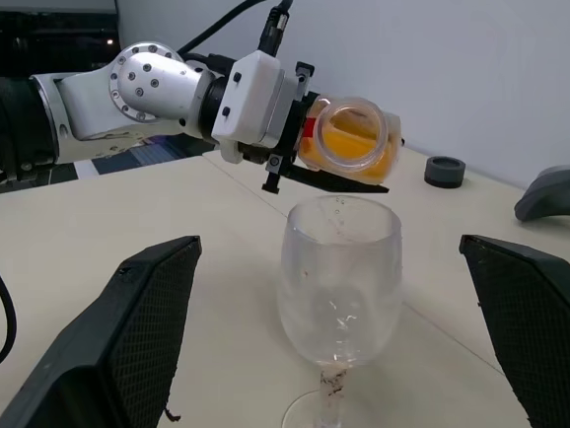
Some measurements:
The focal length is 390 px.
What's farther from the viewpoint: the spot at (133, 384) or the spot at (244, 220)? spot at (244, 220)
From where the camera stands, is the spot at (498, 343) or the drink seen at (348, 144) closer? spot at (498, 343)
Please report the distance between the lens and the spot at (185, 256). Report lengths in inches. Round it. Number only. 4
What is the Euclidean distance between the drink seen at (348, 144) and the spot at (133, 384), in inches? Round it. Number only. 7
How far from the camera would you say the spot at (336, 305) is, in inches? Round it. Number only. 8
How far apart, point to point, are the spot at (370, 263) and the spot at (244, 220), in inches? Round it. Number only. 15
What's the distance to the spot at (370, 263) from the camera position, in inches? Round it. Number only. 8
